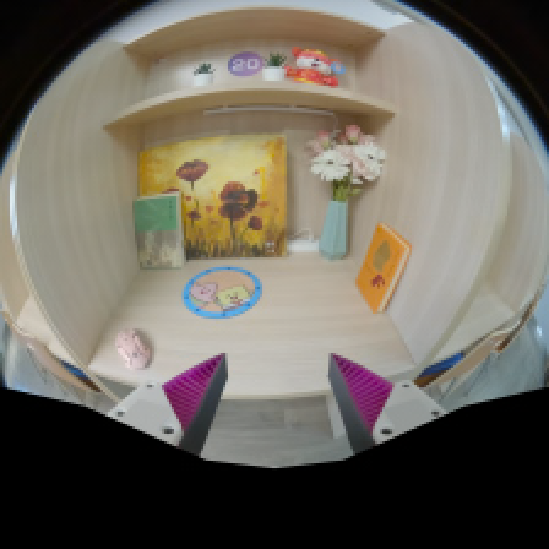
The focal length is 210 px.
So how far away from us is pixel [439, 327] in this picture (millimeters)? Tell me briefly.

Estimated at 311 mm.

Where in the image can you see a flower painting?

[221, 194]

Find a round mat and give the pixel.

[224, 292]

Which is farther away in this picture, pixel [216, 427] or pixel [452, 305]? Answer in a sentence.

Pixel [216, 427] is farther.

